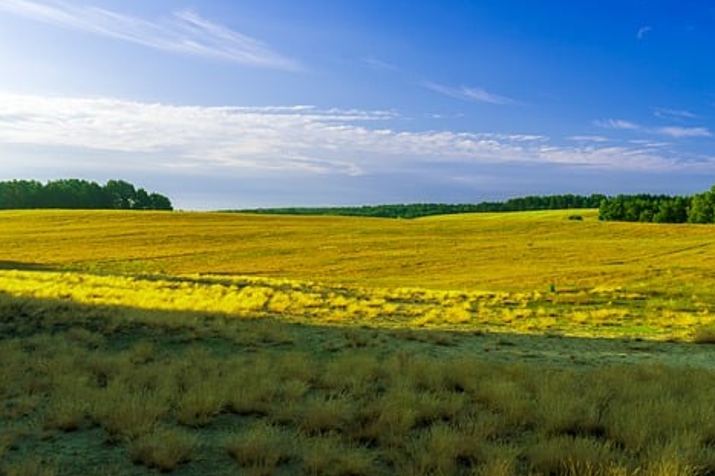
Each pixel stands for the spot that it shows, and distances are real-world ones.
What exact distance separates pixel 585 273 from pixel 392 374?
34.5 m

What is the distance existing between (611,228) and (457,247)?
24370 millimetres

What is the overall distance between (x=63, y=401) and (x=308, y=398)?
146 inches

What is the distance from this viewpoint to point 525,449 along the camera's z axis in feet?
24.4

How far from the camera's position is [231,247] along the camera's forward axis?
62.1 metres

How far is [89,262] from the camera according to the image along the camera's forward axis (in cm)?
5157

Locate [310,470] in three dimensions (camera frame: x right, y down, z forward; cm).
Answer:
(-53, 265, 711)

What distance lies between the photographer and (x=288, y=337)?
1683cm

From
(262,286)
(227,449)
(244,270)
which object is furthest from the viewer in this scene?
(244,270)

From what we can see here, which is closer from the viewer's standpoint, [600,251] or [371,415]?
[371,415]

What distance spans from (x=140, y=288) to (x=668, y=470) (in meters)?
25.9

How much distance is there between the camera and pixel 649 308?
2746cm

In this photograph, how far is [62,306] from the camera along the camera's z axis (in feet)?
66.5

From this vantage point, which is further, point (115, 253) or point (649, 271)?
point (115, 253)

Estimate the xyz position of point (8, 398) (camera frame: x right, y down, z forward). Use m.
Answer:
(-5.75, 2.65, 10.63)

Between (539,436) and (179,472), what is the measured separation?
4.45 meters

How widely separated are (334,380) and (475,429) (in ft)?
11.8

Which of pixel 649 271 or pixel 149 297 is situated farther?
pixel 649 271

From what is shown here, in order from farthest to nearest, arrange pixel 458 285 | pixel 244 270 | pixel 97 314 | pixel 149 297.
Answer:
pixel 244 270, pixel 458 285, pixel 149 297, pixel 97 314

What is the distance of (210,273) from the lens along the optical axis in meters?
46.8

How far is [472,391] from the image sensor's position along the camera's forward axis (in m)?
10.4

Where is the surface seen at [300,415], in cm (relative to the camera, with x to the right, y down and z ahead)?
(-81, 260, 910)

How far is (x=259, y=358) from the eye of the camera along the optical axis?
13.2m
